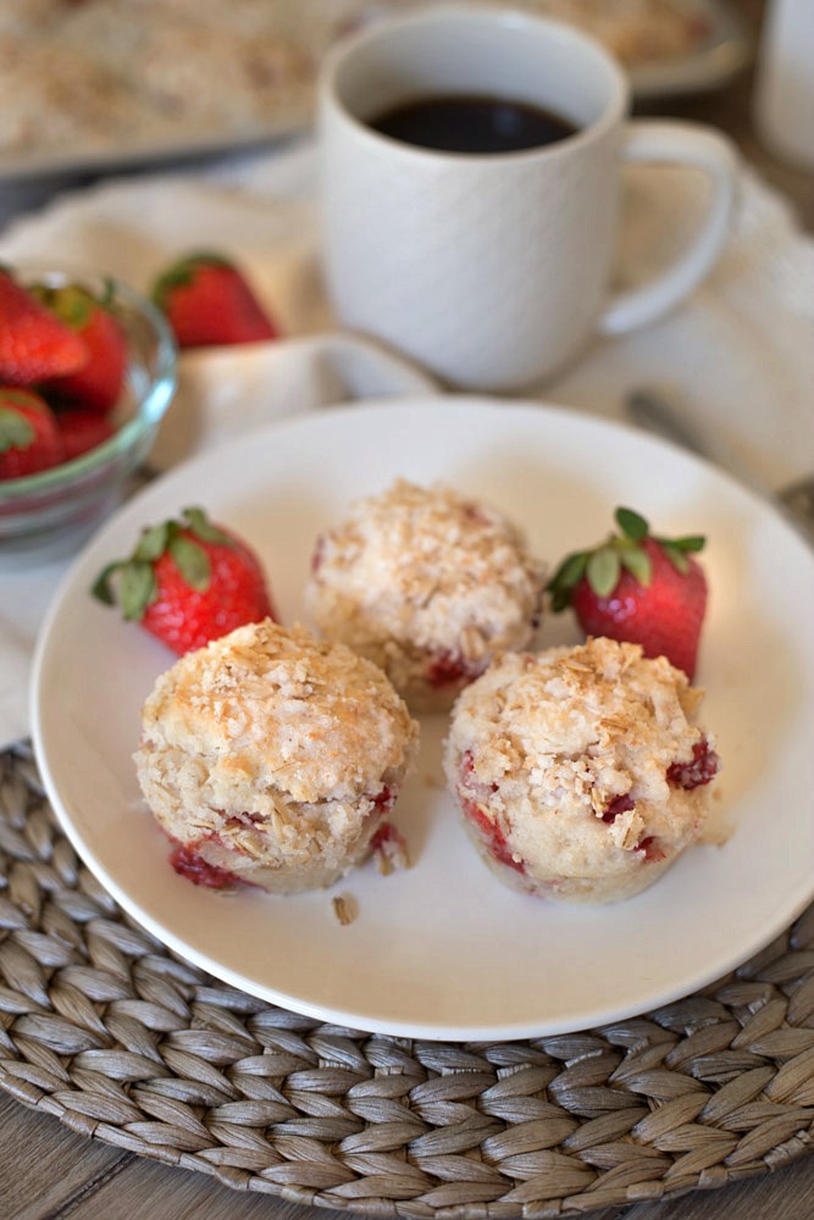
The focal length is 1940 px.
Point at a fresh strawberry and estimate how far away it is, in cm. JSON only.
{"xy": [187, 582], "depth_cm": 51.5}
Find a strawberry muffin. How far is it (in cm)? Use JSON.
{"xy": [272, 758], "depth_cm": 45.9}
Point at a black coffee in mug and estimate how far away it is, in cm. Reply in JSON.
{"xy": [472, 123], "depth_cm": 63.5}
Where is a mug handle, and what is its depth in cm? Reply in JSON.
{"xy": [708, 232], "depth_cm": 64.0}
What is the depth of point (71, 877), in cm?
51.0
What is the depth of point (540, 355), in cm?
62.2
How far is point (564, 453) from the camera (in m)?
0.580
